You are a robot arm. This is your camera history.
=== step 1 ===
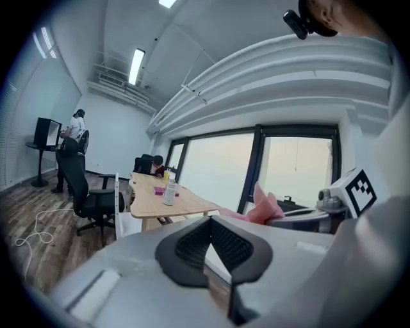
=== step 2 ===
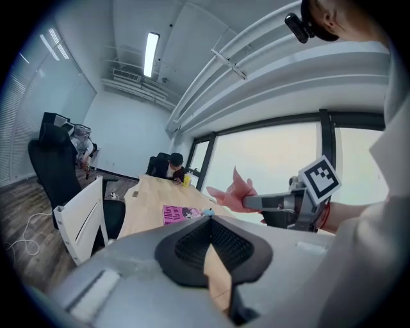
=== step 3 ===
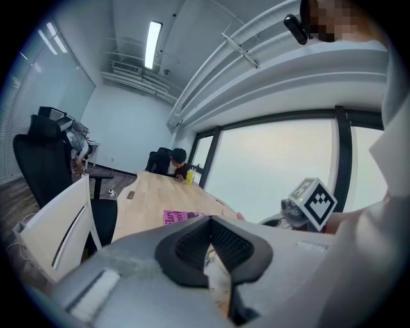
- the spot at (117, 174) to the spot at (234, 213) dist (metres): 3.28
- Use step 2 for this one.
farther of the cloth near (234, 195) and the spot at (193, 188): spot at (193, 188)
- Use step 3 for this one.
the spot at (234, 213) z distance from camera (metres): 0.67
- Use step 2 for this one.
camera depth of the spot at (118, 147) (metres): 2.38
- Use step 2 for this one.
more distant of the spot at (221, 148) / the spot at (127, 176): spot at (127, 176)
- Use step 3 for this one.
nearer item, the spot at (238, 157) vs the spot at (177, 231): spot at (177, 231)
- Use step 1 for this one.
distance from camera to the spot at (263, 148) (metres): 1.02
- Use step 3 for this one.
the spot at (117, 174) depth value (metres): 2.26
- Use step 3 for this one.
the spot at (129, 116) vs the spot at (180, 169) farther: spot at (129, 116)
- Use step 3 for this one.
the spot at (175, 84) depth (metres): 2.34
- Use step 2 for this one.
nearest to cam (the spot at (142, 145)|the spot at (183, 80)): spot at (183, 80)
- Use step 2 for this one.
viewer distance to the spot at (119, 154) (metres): 2.41
